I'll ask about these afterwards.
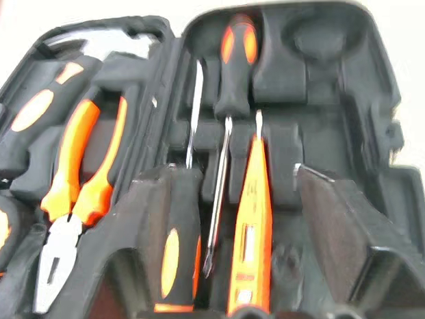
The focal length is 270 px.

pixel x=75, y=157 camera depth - 17.4 cm.
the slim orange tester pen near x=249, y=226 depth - 13.0 cm.
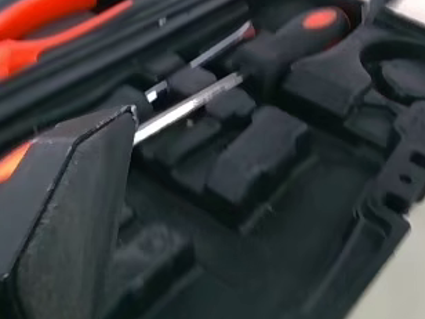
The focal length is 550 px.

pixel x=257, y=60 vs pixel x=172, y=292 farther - Pixel x=257, y=60.
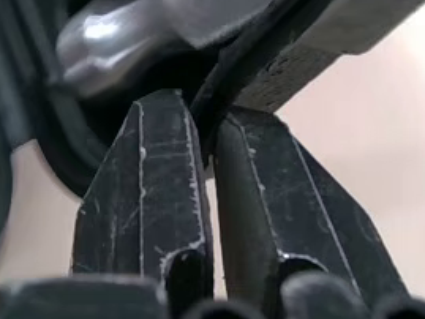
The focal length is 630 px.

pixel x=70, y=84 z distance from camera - 12.8 cm.
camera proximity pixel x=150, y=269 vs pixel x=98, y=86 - Pixel x=150, y=269.
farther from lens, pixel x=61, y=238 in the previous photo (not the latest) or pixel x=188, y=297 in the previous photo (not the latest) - Pixel x=188, y=297 in the previous photo (not the latest).
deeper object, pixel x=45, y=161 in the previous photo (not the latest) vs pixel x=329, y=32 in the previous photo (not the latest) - Pixel x=329, y=32 in the previous photo (not the latest).
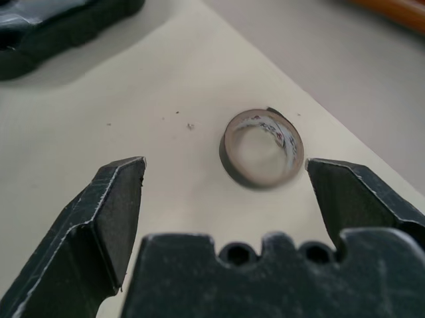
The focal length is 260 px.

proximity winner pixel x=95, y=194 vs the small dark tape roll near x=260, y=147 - Pixel x=95, y=194.
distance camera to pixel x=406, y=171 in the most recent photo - 19.4 cm.
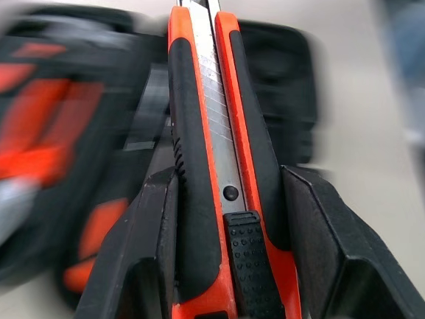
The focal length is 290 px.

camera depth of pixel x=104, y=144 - 18.2 cm.
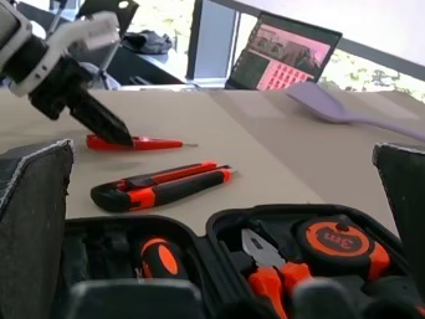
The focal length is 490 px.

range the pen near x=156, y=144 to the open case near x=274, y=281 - 25.1 cm.
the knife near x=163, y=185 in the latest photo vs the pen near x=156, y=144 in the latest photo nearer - The knife.
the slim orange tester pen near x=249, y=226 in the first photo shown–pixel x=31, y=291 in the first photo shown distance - 12.2 cm.
